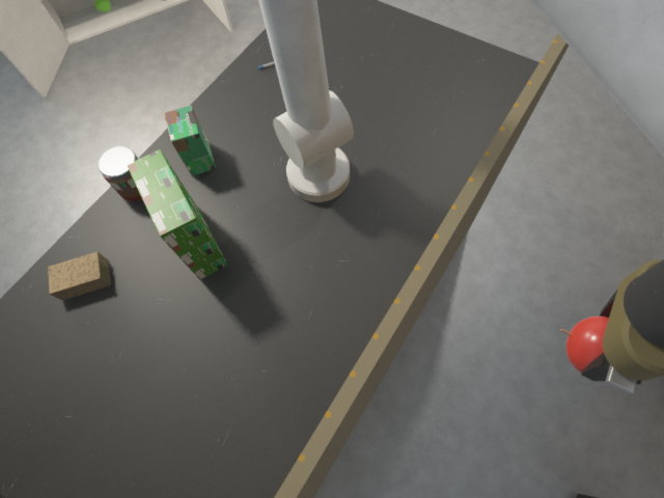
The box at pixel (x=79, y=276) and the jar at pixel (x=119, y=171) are 0.22 meters apart.
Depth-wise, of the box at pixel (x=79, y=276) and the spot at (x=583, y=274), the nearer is the box at pixel (x=79, y=276).
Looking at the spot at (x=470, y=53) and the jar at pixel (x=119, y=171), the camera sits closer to the jar at pixel (x=119, y=171).
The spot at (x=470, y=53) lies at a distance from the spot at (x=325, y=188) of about 0.54 meters.
